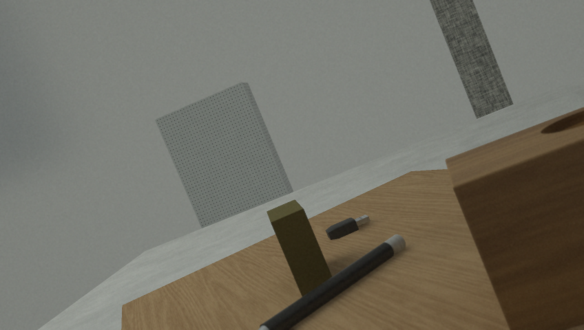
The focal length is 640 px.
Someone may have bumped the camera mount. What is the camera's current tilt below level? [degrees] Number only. 4
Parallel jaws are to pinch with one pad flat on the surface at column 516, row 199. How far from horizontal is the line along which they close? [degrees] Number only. 0
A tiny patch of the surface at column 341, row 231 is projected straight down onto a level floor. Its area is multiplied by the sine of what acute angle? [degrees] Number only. 0
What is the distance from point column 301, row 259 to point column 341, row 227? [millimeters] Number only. 131
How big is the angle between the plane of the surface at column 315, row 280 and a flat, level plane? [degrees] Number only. 90
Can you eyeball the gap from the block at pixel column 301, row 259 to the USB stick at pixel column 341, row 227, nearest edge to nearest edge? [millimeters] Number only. 64
